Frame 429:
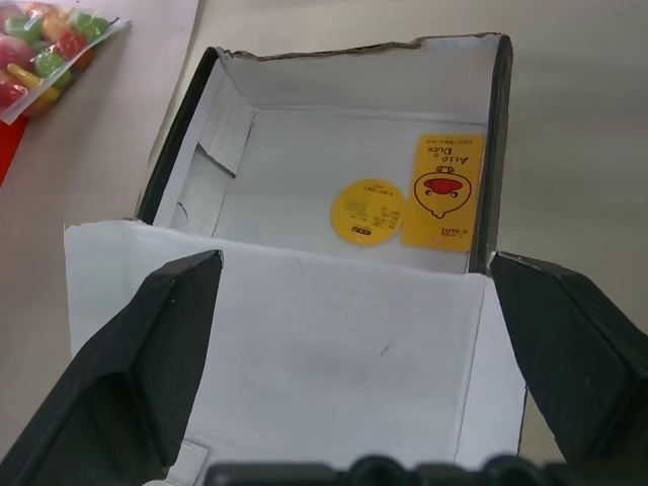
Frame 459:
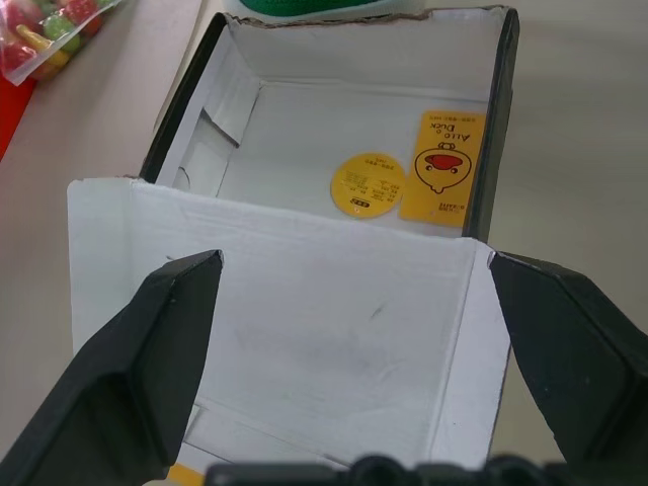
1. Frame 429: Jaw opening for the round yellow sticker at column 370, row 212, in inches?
1.7 inches
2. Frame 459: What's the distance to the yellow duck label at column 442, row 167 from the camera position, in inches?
9.2 inches
